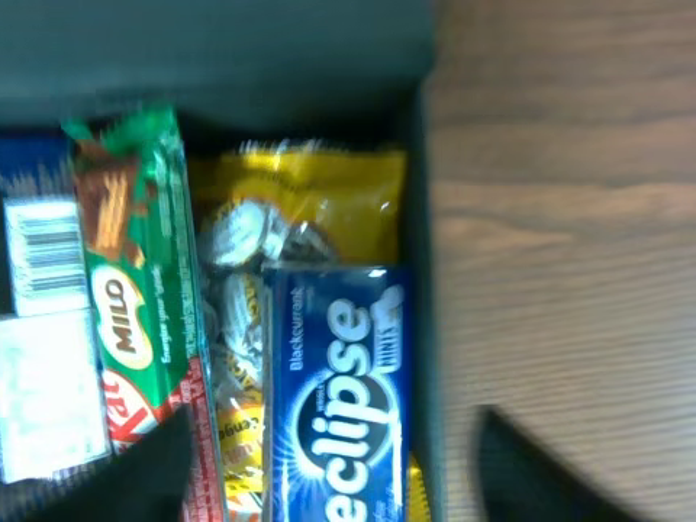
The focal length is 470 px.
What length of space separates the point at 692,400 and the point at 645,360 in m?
0.032

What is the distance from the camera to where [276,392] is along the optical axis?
124 millimetres

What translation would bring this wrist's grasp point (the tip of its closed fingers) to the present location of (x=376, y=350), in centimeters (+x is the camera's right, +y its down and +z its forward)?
(1.2, -1.1, 2.9)

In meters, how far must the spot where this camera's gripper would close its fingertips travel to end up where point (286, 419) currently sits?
0.032

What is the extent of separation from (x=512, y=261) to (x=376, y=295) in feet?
0.334

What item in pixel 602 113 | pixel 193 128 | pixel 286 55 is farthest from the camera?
pixel 602 113

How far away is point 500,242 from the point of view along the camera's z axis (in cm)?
20.1

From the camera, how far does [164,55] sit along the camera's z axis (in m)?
0.108

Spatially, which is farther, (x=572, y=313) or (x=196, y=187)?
(x=572, y=313)

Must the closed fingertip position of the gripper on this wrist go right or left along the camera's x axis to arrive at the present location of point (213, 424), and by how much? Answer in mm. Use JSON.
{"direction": "left", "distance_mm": 35}

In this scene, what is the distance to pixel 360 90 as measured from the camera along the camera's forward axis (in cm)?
12.2

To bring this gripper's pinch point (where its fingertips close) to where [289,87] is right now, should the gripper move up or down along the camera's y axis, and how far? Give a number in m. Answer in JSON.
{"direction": "up", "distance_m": 0.076}

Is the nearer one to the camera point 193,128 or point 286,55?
point 286,55

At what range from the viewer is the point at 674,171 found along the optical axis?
20.4 cm

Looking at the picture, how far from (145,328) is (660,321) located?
213 millimetres

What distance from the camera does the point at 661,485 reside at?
22.5 centimetres

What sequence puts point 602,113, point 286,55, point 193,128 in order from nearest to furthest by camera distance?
point 286,55
point 193,128
point 602,113

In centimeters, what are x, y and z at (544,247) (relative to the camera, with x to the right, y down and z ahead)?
(8.3, -0.6, 20.3)

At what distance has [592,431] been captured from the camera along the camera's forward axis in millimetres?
217

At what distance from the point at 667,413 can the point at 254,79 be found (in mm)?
231

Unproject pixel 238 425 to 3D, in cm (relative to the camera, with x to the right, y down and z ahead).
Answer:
(-3.6, 5.4, 15.4)

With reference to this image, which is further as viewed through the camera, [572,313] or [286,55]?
[572,313]

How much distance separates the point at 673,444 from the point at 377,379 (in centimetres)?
18.2

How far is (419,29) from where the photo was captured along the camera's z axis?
11.3 centimetres

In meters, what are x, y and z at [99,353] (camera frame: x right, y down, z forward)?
(-0.068, 0.025, 0.126)

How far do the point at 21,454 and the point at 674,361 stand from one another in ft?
0.831

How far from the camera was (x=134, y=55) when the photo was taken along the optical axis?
0.353 ft
